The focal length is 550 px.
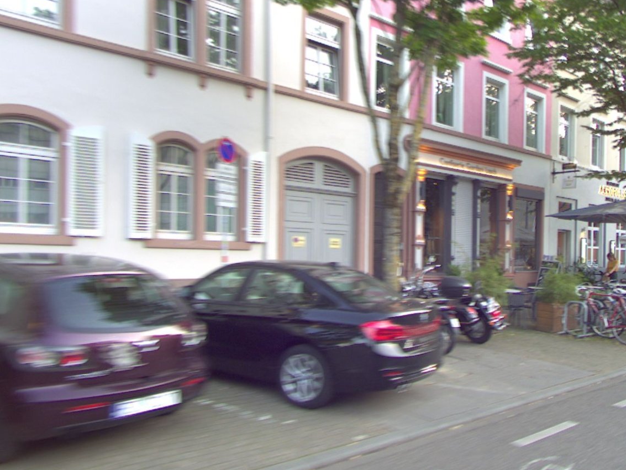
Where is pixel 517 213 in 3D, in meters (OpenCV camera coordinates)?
(7.30, -0.76, 19.10)

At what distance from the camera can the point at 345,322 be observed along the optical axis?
5.46 meters

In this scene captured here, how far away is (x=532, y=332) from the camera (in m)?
10.3

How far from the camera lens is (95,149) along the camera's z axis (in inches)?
385

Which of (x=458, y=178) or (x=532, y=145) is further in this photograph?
(x=532, y=145)

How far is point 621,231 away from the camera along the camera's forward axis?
22015 mm

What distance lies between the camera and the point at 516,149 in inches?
679

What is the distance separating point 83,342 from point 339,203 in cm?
970

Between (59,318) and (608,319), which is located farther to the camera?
(608,319)

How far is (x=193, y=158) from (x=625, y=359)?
8415 mm

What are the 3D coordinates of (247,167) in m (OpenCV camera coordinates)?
(-1.33, -1.33, 11.53)

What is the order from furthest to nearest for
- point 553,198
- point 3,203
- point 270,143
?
point 553,198
point 270,143
point 3,203

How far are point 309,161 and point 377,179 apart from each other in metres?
2.08

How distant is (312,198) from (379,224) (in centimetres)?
213

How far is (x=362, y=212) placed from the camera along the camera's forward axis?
13417 millimetres

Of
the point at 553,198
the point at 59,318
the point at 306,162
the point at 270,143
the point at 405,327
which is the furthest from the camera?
the point at 553,198

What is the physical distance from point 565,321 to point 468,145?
656 cm

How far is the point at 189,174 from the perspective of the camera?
1102 centimetres

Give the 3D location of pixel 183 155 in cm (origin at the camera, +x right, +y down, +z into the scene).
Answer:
(-263, -157, 1159)

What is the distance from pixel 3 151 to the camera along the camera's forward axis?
920cm

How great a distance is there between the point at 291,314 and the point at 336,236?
300 inches

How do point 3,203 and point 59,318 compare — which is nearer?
point 59,318

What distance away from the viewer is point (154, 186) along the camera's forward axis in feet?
34.2
